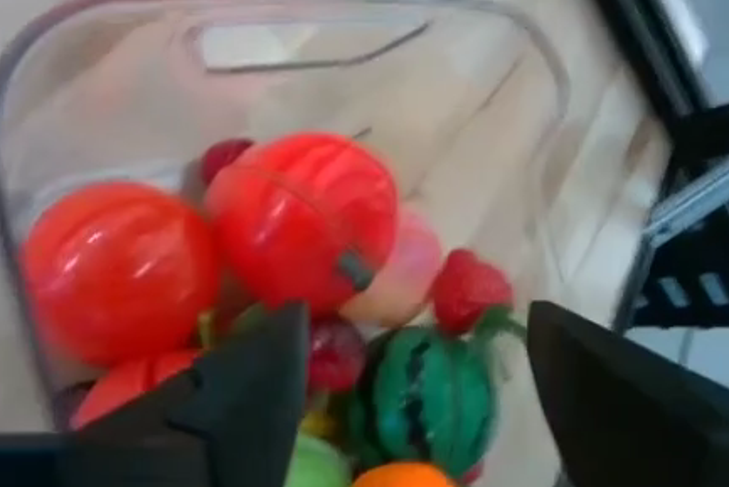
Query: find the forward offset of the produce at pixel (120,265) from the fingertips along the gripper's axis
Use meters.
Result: approx. 0.037 m
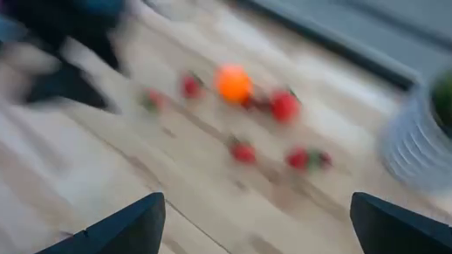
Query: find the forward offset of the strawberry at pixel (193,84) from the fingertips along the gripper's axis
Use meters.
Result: approx. 0.369 m
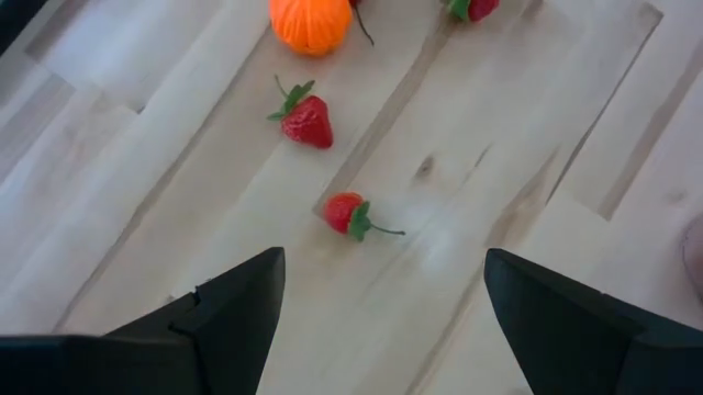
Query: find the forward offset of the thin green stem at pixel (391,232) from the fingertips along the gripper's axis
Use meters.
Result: approx. 0.117 m
